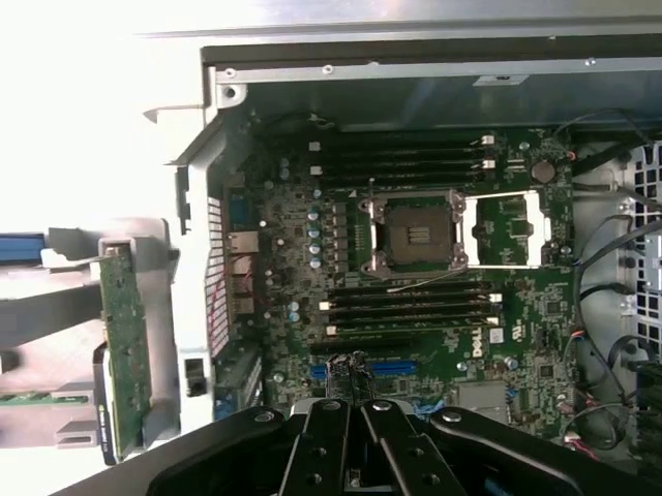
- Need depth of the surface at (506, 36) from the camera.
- Roughly 20.8 centimetres.
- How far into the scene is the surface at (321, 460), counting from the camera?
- It's about 8.1 centimetres away.
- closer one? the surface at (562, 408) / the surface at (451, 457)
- Closer: the surface at (451, 457)
